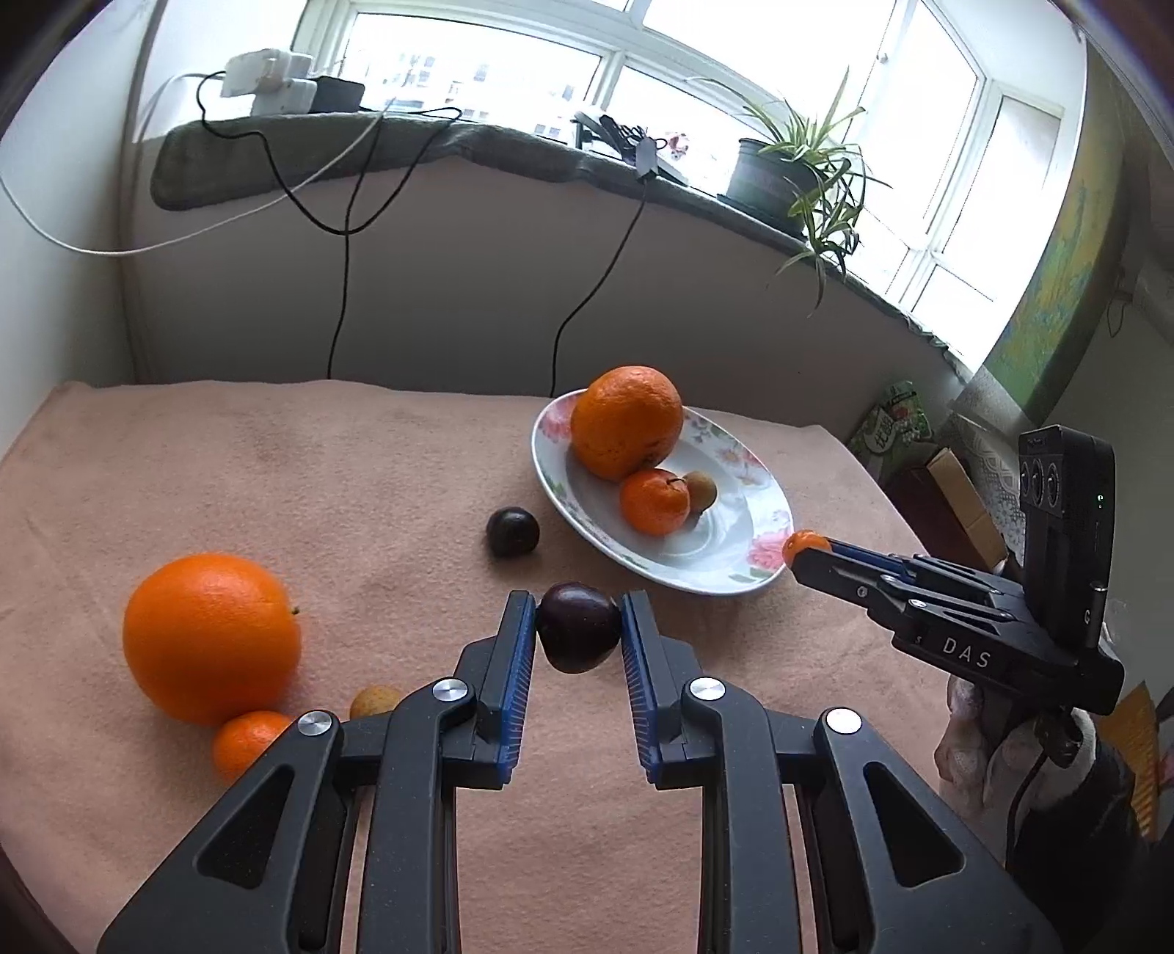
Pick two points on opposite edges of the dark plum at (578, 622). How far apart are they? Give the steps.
Real size ≈ 2.4 cm
Opposite edges: (565, 582), (594, 667)
Size in pixels = √((594 − 565)² + (667 − 582)²) = 90 px
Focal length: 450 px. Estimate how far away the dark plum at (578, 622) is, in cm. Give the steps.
Depth = focal length × real size ÷ size in pixels = 450 × 2.4 ÷ 90 = 12.0 cm
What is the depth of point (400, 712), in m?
0.071
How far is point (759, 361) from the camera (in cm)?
59.4
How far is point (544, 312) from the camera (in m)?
0.441
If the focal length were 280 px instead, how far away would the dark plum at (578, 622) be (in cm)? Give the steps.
Depth = focal length × real size ÷ size in pixels = 280 × 2.4 ÷ 90 = 7.5 cm
